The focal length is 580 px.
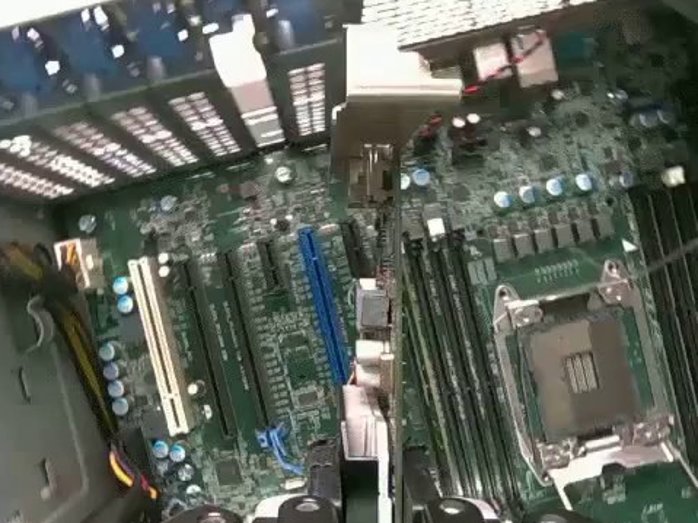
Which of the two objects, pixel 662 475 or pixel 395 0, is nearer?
pixel 395 0

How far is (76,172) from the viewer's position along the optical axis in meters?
0.241

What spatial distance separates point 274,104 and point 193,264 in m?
0.099

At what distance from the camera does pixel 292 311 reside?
28.2 centimetres

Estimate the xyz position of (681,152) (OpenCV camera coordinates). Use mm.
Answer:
(164, -54, 289)

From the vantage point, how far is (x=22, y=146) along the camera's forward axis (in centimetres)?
19.6

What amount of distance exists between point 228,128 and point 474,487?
0.665 feet

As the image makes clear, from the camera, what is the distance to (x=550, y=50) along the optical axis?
0.862 feet

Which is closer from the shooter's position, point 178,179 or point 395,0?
point 395,0

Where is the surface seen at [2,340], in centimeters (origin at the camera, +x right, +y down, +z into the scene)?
(-13.5, 3.1, 21.7)

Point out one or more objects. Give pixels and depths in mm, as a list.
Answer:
- gpu (369,378): 148 mm
- empty CPU socket (585,378): 283 mm

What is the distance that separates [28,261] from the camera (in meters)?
0.215

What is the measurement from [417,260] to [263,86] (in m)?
0.117

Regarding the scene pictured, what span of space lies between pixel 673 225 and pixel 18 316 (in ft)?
0.997

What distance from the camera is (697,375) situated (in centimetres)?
28.2

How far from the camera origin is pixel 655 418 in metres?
0.281

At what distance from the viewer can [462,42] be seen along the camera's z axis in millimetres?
258
